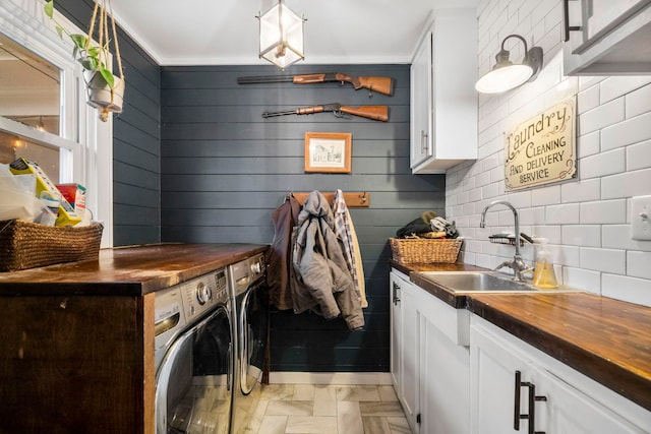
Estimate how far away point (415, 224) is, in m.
1.97
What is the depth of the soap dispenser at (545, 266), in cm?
111.0
